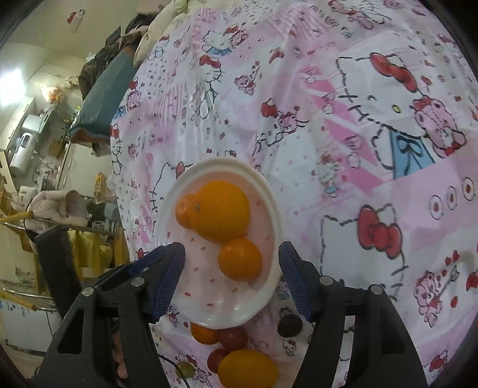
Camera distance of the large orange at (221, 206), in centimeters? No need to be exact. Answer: About 17 centimeters.
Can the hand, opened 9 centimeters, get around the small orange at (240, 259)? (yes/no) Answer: Yes.
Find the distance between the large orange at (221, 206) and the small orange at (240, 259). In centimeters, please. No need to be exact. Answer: Around 5 centimeters, point to point.
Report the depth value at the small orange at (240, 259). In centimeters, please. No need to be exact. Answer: That's 16 centimeters.
